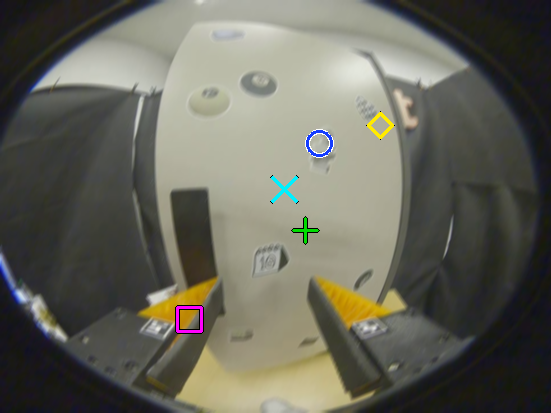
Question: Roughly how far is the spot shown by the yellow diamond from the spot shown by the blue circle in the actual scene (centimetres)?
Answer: 13.4

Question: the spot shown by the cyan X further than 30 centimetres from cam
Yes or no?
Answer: No.

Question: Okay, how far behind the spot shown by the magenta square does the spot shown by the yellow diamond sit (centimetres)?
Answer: 15.0

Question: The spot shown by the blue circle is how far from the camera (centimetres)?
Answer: 19.7

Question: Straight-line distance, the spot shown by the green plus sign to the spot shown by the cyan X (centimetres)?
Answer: 5.8

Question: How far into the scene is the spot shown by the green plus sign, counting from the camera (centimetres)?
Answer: 20.7

